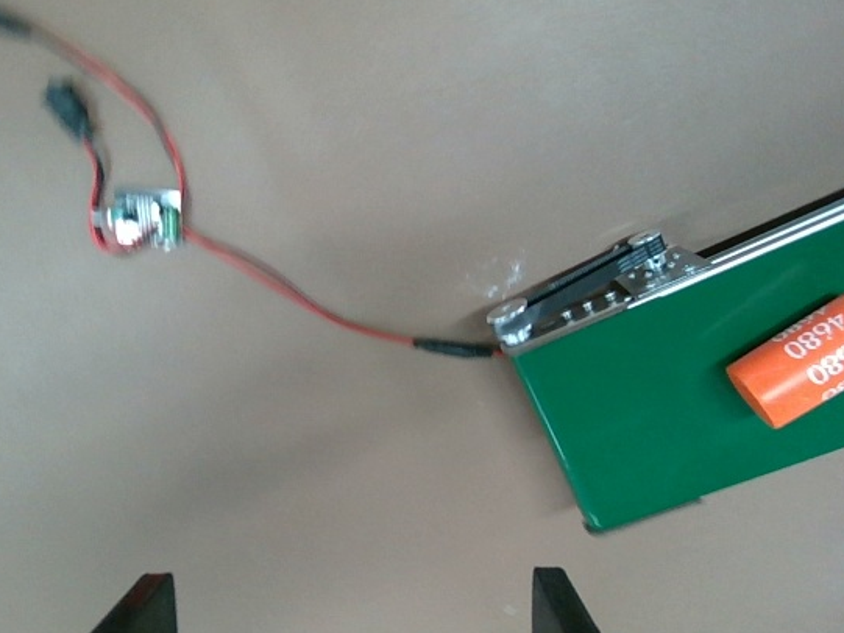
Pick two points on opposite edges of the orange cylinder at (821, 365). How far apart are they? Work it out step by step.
Actual size ≈ 4.7 cm
Edges: (796, 323), (838, 393)
Size in the image = √((838 − 796)² + (393 − 323)²) = 82 px
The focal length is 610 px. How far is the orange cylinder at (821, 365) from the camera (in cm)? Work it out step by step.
Depth = focal length × actual size / size in the image = 610 × 4.7 / 82 = 35.0 cm
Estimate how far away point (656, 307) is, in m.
0.370
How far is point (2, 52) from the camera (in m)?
0.408
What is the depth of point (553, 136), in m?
0.403
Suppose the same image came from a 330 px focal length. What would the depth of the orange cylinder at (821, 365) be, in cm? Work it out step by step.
Depth = focal length × actual size / size in the image = 330 × 4.7 / 82 = 18.9 cm
